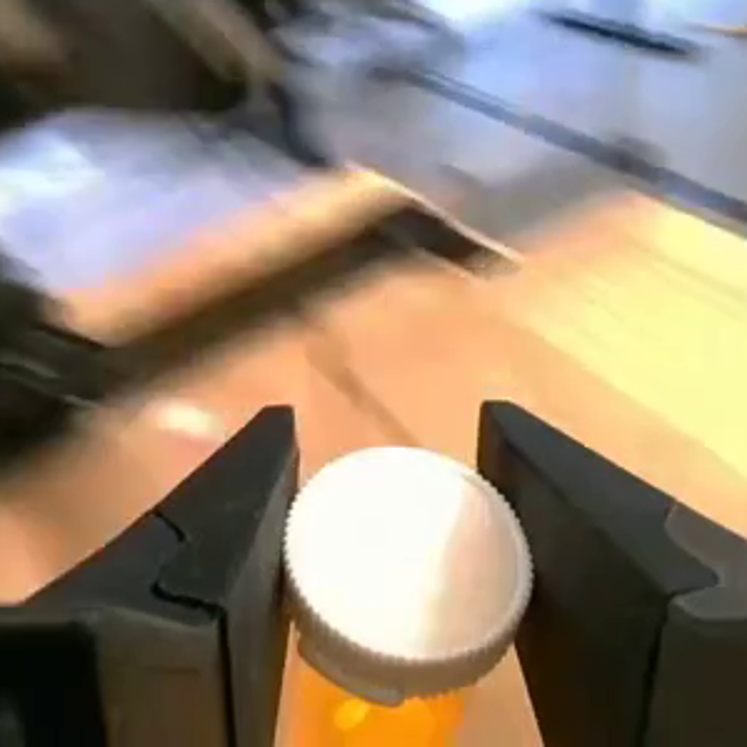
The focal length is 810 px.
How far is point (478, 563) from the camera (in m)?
0.08
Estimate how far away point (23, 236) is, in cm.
281.1
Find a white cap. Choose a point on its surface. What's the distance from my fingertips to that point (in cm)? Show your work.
Where the fingertips would meet: at (399, 436), depth ≈ 10.9 cm
White cap: at (408, 563), depth ≈ 7.9 cm
Ahead = object depth − fingertip depth = 7.9 − 10.9 = -3.0 cm
Right of the fingertips ≈ -0.2 cm
Down from the fingertips ≈ 0.8 cm
Straight-line distance = √(ahead² + right² + down²) = √((-3.0)² + (-0.2)² + 0.8²) = 3.1 cm
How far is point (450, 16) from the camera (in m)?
3.64
